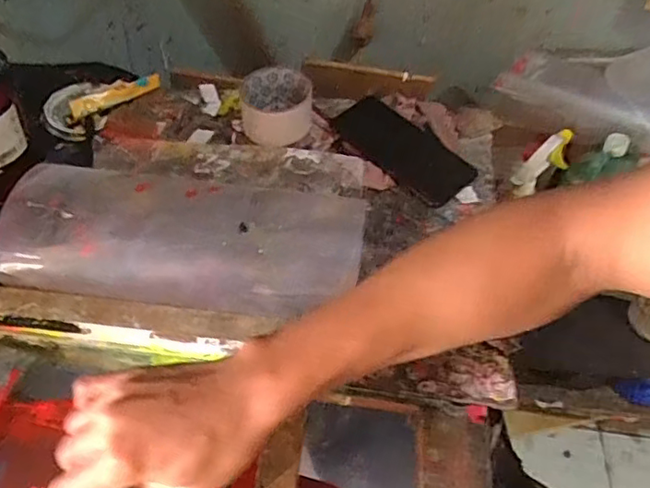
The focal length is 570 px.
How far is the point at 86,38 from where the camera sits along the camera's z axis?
1079 mm

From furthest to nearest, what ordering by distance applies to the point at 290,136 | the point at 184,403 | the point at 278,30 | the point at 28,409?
1. the point at 278,30
2. the point at 290,136
3. the point at 28,409
4. the point at 184,403

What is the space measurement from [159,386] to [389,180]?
0.382 meters

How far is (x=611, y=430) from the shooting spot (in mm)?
1124

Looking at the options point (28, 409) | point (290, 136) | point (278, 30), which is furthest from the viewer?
point (278, 30)

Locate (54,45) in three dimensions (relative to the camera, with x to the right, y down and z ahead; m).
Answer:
(-0.528, -0.388, 1.081)

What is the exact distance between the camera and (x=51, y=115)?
0.675 m

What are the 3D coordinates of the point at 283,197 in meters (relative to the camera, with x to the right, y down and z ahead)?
(-0.036, -0.039, 0.489)

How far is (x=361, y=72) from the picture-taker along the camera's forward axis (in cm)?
71.5

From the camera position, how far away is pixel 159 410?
302mm

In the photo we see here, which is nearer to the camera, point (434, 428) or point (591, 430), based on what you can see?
point (434, 428)

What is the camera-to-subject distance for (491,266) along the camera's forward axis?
355 mm

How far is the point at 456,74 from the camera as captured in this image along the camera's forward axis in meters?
1.107

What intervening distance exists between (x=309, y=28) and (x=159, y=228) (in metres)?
0.719

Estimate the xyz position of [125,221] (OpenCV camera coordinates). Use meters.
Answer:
(-0.166, -0.019, 0.464)

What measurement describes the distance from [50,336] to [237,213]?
201 millimetres

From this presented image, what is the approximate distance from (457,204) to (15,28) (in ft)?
2.973

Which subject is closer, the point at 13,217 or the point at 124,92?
the point at 13,217

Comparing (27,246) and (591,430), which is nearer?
(27,246)

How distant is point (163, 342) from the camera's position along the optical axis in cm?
46.8

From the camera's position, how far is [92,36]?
107.6 cm

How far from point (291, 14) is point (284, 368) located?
0.848 metres

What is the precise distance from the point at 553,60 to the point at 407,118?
0.330 meters
